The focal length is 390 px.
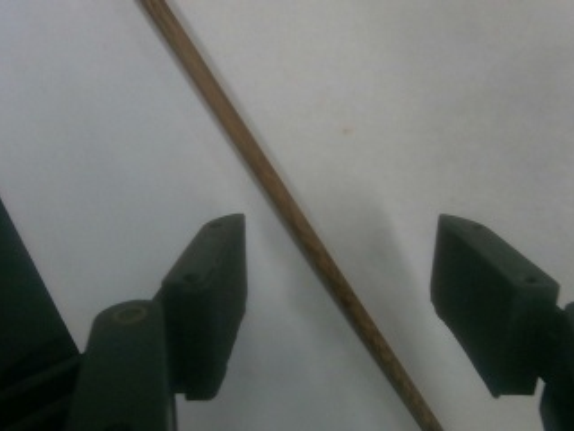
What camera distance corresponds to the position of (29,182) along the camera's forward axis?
0.423ft

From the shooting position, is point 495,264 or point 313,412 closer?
point 495,264

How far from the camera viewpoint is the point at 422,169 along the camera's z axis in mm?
128

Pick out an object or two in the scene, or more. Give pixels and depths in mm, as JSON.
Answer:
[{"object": "thin brown wooden chopstick", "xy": [284, 202], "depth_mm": 128}]

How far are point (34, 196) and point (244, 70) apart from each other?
7.9cm

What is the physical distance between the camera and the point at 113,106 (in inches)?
5.00

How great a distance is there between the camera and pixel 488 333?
74 millimetres

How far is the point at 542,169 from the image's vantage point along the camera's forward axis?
0.128 m

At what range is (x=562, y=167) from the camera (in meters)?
0.128

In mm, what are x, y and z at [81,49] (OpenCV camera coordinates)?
(-65, -52, 125)

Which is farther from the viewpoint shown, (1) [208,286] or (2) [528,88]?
(2) [528,88]

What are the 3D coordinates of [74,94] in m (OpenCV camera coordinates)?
(-0.067, -0.039, 0.127)

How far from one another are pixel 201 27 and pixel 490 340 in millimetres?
119

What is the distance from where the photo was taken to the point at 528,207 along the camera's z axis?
0.423ft

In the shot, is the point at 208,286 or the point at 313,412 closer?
the point at 208,286

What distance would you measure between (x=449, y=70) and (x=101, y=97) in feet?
0.372

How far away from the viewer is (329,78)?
12.7cm

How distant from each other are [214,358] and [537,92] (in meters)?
0.131
